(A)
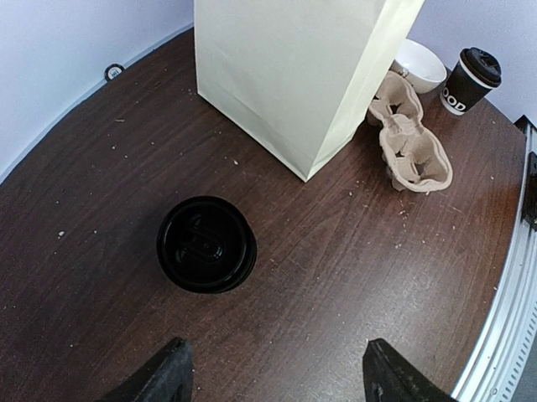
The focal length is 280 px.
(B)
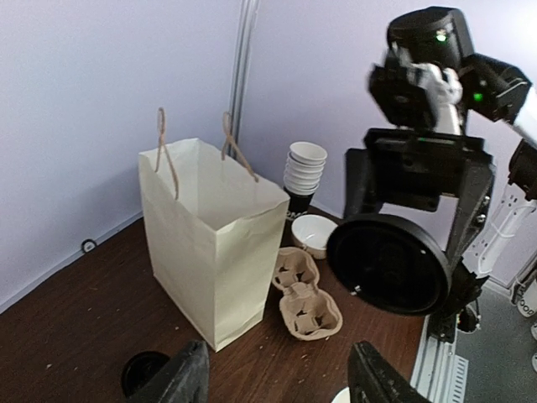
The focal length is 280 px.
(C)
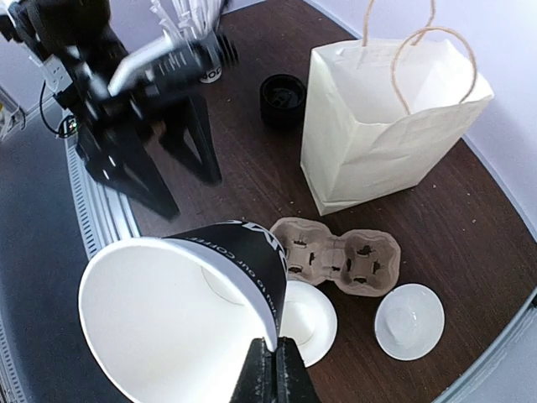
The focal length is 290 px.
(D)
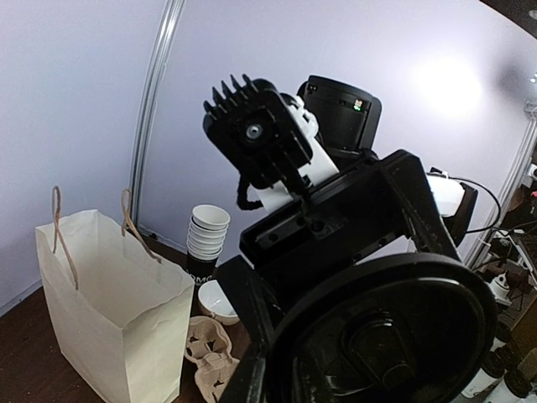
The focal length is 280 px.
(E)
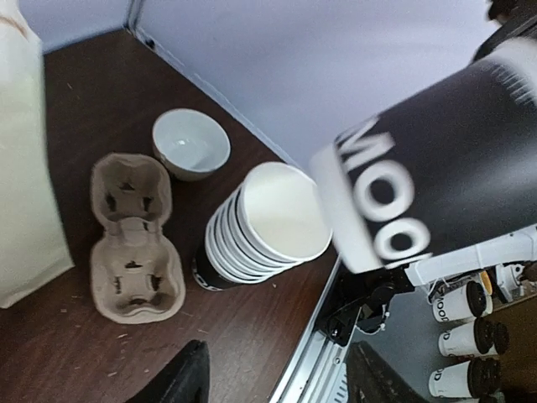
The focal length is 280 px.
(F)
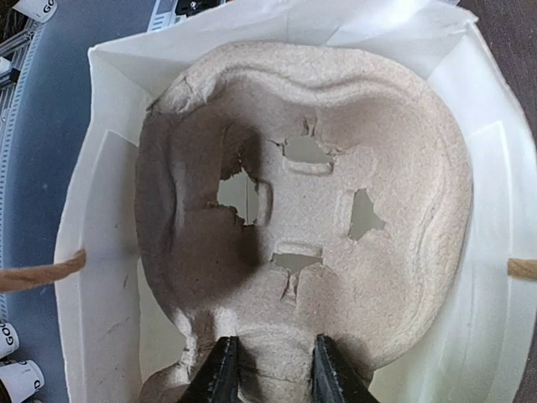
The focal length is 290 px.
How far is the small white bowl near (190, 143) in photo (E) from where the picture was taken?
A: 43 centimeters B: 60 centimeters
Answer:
A
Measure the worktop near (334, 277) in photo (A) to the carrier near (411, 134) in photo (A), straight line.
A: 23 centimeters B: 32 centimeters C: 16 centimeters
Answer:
A
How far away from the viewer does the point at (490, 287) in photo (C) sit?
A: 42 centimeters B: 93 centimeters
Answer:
A
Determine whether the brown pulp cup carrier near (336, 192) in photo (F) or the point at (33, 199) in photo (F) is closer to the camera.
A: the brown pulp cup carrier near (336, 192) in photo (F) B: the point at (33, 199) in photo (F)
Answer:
A
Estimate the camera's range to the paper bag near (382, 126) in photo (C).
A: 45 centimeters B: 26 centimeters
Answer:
B
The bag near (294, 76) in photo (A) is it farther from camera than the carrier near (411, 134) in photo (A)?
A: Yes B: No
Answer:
B
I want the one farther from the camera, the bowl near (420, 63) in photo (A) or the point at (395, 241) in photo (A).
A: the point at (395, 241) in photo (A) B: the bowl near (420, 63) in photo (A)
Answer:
B
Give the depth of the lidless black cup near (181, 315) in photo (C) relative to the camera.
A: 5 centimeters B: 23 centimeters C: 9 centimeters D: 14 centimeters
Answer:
D
